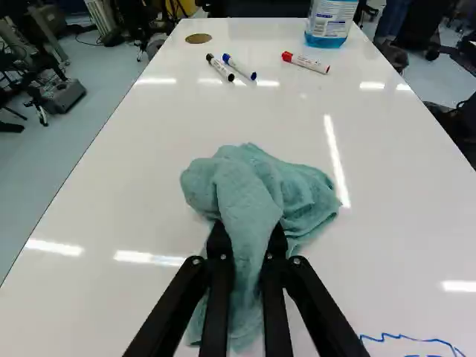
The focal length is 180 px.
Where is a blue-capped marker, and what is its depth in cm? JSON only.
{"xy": [240, 67], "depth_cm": 40.2}
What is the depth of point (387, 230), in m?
0.205
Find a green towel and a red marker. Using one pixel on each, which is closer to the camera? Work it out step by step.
Green towel: at (242, 186), depth ≈ 14.8 cm
Red marker: at (314, 65), depth ≈ 40.0 cm
Compare the depths: 14.8 < 40.0
Answer: green towel
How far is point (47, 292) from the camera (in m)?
0.169
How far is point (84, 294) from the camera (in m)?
0.169
